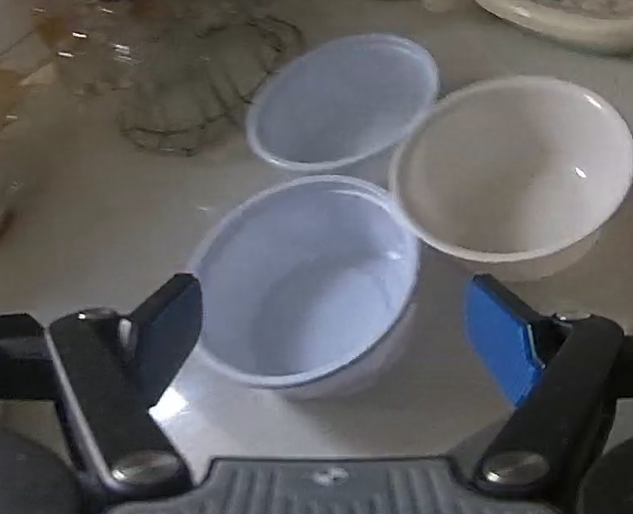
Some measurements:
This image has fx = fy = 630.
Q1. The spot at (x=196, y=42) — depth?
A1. Its depth is about 41.0 centimeters.

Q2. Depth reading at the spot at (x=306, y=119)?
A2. 39.8 centimeters, roughly.

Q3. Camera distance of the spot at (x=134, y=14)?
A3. 38.5 centimeters.

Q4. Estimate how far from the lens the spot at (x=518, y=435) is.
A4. Somewhere near 6.6 centimeters.

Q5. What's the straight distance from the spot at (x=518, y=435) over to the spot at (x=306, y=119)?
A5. Approximately 35.0 centimeters.

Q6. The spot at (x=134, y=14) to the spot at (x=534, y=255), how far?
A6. I'd say 29.6 centimeters.

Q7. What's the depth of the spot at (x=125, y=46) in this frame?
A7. Close to 40.2 centimeters.

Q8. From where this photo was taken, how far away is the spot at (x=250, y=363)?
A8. Depth: 31.0 centimeters.

